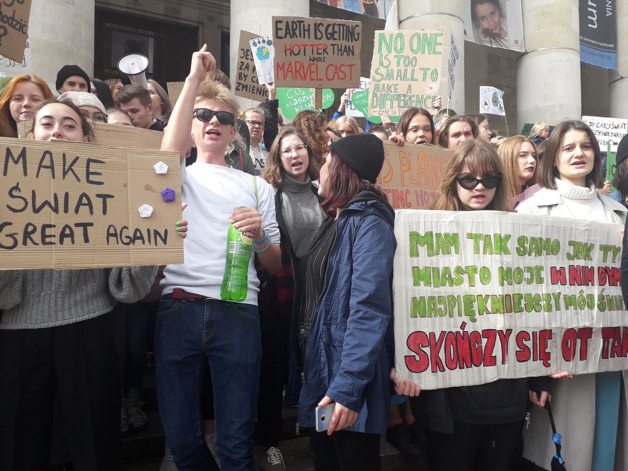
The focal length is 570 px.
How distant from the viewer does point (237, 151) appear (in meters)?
3.55

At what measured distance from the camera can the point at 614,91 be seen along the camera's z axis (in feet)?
50.8

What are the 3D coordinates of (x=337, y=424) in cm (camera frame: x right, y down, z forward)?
(9, 68, 202)

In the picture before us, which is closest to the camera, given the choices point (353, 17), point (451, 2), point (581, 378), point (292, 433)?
point (581, 378)

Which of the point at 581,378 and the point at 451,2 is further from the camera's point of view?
the point at 451,2

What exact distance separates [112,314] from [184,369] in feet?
1.24

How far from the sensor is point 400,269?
242cm

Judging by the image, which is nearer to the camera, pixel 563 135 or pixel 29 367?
pixel 29 367

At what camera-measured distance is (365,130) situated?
7.29m

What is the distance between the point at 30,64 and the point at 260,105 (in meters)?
2.00

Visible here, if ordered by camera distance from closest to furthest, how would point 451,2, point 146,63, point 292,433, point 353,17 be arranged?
point 292,433, point 146,63, point 451,2, point 353,17

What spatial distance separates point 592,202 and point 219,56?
33.3 feet

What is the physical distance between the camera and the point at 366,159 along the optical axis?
2.33m

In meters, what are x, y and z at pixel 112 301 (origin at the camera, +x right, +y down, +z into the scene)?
(-0.82, 0.27, 2.31)

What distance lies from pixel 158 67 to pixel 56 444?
32.7 feet

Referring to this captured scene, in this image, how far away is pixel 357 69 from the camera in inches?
208

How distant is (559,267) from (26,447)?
2421mm

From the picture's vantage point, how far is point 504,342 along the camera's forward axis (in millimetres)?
2525

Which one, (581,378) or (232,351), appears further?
(581,378)

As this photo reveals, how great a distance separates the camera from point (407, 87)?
5.42 metres

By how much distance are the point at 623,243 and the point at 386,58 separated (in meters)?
3.48

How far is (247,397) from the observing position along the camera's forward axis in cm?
231

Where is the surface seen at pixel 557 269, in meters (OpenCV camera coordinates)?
(1.17, 0.16, 2.73)
